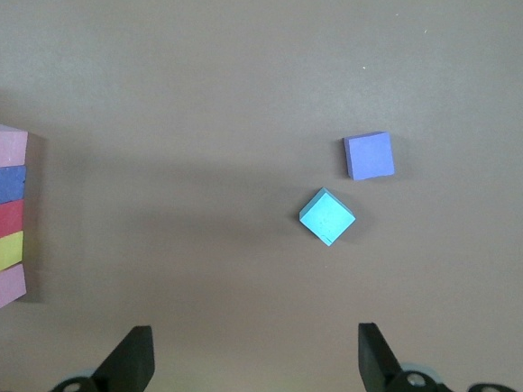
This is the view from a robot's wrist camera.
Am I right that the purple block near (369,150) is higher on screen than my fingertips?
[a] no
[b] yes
b

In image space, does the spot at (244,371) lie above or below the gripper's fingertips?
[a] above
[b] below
b

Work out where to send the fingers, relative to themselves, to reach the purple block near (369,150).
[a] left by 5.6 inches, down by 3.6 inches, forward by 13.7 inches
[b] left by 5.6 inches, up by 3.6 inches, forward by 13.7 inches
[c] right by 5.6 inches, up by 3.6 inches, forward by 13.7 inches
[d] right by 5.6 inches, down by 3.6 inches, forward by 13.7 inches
c

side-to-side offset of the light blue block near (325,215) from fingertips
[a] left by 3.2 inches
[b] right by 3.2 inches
b

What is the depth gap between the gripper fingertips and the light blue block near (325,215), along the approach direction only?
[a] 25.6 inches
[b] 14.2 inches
b

